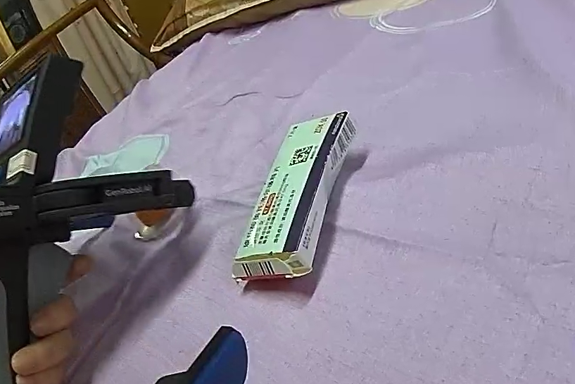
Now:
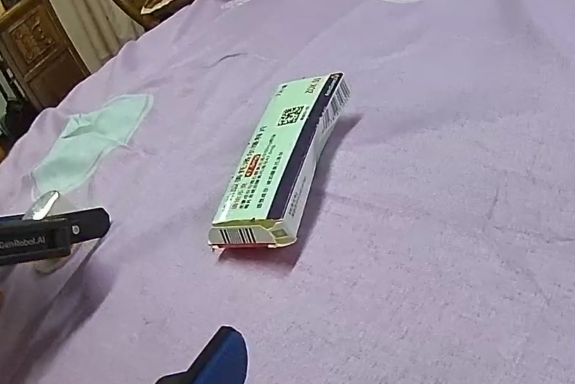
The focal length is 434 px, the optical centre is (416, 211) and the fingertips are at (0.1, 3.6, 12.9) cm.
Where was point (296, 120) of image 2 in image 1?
[306, 159]
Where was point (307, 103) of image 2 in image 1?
[315, 142]
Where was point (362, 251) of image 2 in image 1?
[374, 282]
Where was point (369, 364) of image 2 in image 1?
out of view
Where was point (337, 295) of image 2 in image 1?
[352, 323]
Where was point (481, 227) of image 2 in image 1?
[482, 255]
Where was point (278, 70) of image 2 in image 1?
[288, 110]
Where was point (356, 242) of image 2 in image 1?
[368, 273]
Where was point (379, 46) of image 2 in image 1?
[383, 81]
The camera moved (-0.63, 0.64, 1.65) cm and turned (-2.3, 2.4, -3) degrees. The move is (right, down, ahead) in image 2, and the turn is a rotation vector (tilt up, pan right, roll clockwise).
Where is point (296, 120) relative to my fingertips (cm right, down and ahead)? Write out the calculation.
Match in image 1: (306, 159)
Lens distortion: too large to triangulate
Depth by eye ~ 21.3 cm
Right of the camera ~ -6.1 cm
Down from the camera ~ -4.6 cm
From the fingertips = (right, down, depth) - fingertips = (-6.1, -4.6, 21.3) - (0.1, 3.6, 12.9) = (-6.2, -8.2, 8.4) cm
Would the fingertips close on that exact spot? no
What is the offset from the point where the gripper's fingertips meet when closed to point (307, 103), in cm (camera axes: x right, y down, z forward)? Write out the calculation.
Match in image 1: (315, 142)
Lens distortion: too large to triangulate
Depth by eye ~ 22.0 cm
Right of the camera ~ -5.8 cm
Down from the camera ~ -5.7 cm
From the fingertips = (right, down, depth) - fingertips = (-5.8, -5.7, 22.0) - (0.1, 3.6, 12.9) = (-5.9, -9.3, 9.1) cm
Would the fingertips close on that exact spot? no
